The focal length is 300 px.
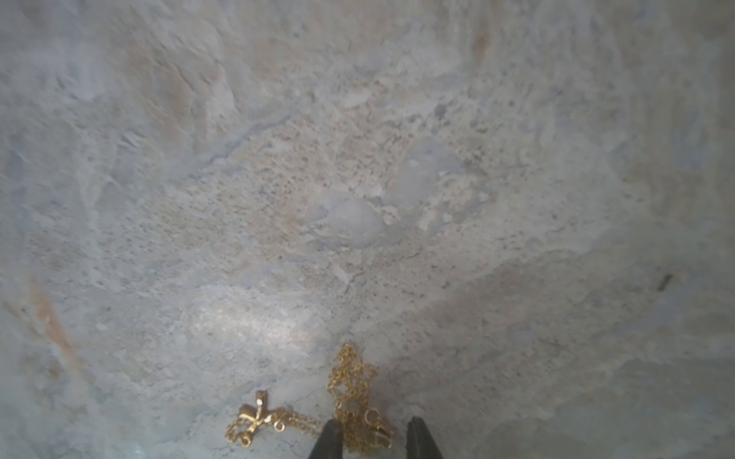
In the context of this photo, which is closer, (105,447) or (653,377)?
(653,377)

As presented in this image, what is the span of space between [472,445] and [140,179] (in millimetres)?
139

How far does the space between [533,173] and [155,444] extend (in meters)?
0.159

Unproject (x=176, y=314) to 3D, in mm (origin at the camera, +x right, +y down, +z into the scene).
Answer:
(-67, 28, 104)

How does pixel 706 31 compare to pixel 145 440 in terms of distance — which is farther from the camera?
pixel 145 440

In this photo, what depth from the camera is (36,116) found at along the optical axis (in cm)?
10.4

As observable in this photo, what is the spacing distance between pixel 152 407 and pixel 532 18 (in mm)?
171

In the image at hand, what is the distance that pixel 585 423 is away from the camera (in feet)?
0.305

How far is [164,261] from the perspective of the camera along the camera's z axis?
0.103m

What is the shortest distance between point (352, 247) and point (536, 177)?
5.9cm

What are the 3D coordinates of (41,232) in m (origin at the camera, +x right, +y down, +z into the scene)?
(-0.113, 0.001, 0.107)

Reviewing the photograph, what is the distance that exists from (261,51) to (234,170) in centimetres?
3.4

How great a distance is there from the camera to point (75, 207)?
0.105m

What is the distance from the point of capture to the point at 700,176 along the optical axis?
0.085 metres

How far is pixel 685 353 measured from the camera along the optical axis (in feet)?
0.291

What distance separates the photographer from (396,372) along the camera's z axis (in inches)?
3.84

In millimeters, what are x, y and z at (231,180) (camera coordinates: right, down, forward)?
(-43, -14, 99)

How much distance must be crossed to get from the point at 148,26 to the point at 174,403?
11.7 cm

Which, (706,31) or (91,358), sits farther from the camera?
(91,358)

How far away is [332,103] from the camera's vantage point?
9.4cm

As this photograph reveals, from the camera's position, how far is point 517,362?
0.094 meters
